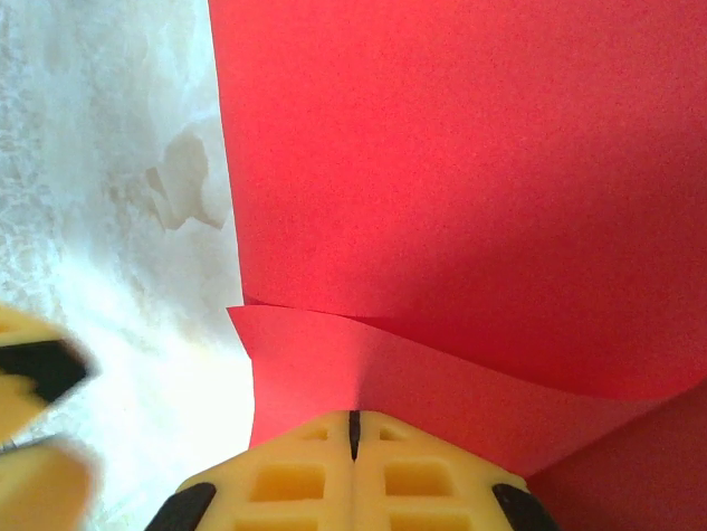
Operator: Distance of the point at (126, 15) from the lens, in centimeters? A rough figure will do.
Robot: 14 cm.
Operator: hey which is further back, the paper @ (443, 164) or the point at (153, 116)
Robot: The point at (153, 116).
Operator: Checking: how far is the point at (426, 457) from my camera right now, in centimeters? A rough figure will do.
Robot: 7 cm.
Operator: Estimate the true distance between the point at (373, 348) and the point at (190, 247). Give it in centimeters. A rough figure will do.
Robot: 7 cm.
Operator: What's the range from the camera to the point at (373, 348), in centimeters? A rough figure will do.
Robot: 9 cm.
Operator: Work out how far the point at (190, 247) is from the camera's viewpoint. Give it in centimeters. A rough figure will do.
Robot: 13 cm.
